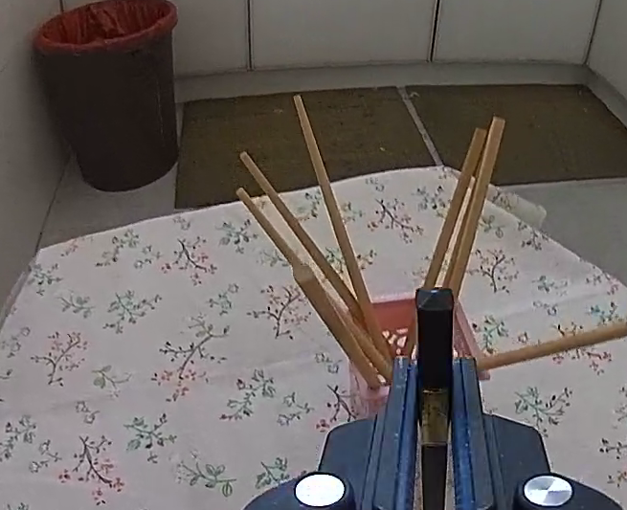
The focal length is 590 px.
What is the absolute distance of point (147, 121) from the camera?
40.22 inches

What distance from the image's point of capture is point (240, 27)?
1180 millimetres

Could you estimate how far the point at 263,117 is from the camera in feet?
4.12

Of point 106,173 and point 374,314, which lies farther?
point 106,173

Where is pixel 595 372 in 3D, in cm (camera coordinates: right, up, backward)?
(23.2, -10.1, -44.6)

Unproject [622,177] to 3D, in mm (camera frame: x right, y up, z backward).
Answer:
(631, 160, -1090)

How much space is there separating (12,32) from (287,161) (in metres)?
0.58

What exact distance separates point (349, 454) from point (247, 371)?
0.38 m

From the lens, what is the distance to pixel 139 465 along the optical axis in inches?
16.01

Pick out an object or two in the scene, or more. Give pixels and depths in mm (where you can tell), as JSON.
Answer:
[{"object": "floral tablecloth", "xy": [152, 373], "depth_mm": 468}, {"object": "red liner", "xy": [108, 27], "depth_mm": 1051}, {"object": "black chopstick", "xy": [435, 440], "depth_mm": 124}, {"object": "pink perforated basket", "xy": [398, 337]}]

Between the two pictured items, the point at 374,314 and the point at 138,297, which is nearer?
the point at 374,314

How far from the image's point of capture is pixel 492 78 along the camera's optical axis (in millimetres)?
1342

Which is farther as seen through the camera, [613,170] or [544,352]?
[613,170]

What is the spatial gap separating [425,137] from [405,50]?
22.6cm

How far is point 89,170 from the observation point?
107.1cm

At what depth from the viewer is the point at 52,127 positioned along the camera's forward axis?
1070mm

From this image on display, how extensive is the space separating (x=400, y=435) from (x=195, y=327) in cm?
42.2

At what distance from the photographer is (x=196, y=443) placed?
0.42 meters
